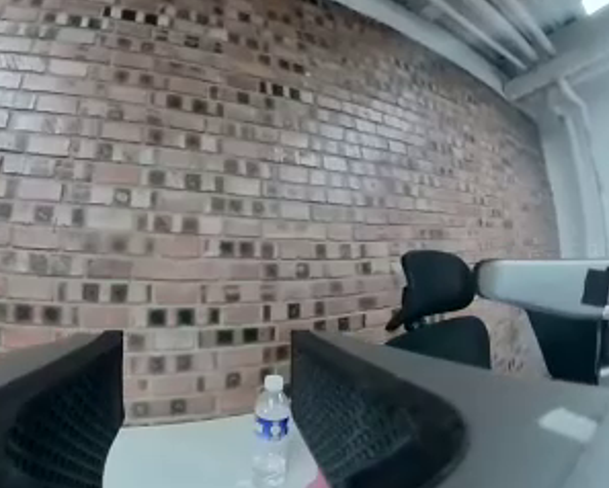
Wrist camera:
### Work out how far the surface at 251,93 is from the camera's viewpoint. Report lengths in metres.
0.894 m

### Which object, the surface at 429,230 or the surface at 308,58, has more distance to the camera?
the surface at 429,230

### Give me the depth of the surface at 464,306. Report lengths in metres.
0.877 m

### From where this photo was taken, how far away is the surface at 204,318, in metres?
0.769 m

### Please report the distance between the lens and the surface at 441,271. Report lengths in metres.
0.793 m

